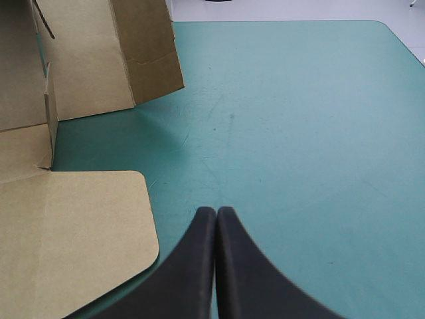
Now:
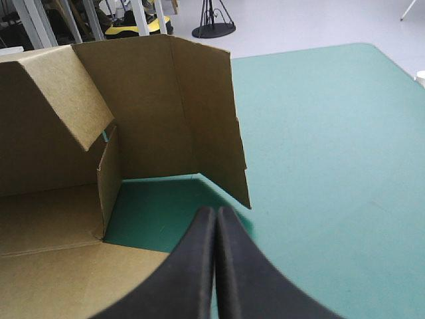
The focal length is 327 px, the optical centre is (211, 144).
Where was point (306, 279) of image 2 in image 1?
[290, 247]
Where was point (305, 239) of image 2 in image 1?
[293, 209]
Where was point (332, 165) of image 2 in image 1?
[329, 140]
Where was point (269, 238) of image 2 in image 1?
[258, 205]
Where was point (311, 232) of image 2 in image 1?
[300, 203]
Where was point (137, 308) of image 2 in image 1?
on the gripper
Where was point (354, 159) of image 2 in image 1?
[352, 138]
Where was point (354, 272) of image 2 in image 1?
[339, 245]
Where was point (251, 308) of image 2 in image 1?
on the gripper
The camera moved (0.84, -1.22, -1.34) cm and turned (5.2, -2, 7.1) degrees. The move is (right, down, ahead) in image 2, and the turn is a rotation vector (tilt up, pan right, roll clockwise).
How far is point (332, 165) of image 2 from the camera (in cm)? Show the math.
In image 1: (329, 140)
Lens distortion: small
Without the rotation = (329, 140) rotated by (-5.2, 2, -7.1) degrees = (343, 154)
Shift in x = 343 - 332 = 11 px
Pixels from centre = 343 - 211 = 132 px
Depth = (focal length * move right - pixels from centre * move ahead) / shift = (327 * 0.84 - 132 * (-1.34)) / 11 = (274.68 - (-176.88)) / 11 = 451.56 / 11 = 41.1 cm
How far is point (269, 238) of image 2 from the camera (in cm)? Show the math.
In image 1: (258, 205)
Lens distortion: small
Without the rotation = (258, 205) rotated by (-5.2, 2, -7.1) degrees = (280, 229)
Shift in x = 280 - 269 = 11 px
Pixels from centre = 280 - 211 = 69 px
Depth = (focal length * move right - pixels from centre * move ahead) / shift = (327 * 0.84 - 69 * (-1.34)) / 11 = (274.68 - (-92.46)) / 11 = 367.14 / 11 = 33.4 cm
